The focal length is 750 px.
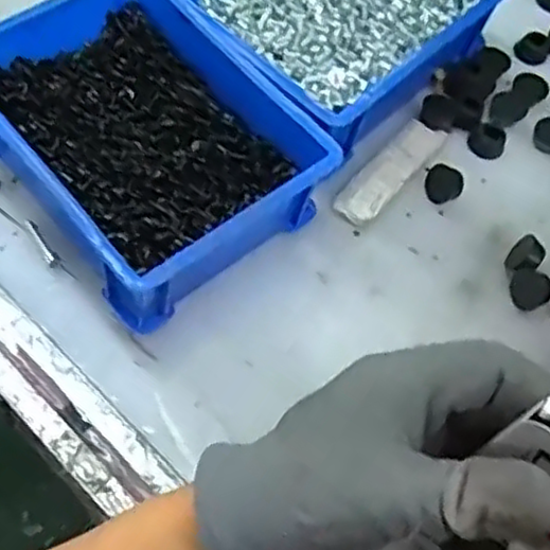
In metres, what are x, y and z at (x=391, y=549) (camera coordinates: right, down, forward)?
(0.059, 0.140, 0.386)

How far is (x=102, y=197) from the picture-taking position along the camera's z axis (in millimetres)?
429

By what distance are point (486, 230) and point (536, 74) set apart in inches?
5.22

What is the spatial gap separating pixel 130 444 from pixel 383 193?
22.2 cm

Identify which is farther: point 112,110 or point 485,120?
point 485,120

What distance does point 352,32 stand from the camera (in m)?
0.510

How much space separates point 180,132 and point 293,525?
0.281 meters

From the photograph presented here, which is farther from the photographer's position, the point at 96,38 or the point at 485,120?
the point at 485,120

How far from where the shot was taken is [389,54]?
505 mm

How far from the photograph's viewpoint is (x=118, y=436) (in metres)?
0.390

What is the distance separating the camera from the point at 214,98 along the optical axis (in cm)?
47.8

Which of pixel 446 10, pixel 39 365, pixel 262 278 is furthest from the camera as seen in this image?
pixel 446 10

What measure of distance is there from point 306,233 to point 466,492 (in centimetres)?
25.0

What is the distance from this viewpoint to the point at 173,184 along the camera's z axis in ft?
1.469

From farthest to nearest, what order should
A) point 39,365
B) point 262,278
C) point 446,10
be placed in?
point 446,10
point 262,278
point 39,365

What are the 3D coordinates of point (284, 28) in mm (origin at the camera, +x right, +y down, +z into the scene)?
(6, -161, 494)

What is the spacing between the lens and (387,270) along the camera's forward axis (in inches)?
18.42

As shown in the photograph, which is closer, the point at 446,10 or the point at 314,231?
the point at 314,231

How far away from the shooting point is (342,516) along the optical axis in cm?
24.9

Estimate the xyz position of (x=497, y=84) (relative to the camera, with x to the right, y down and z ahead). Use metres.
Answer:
(0.154, -0.133, 0.541)

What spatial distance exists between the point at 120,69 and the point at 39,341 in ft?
0.605

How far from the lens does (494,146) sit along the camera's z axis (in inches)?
20.27

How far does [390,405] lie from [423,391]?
0.042 ft
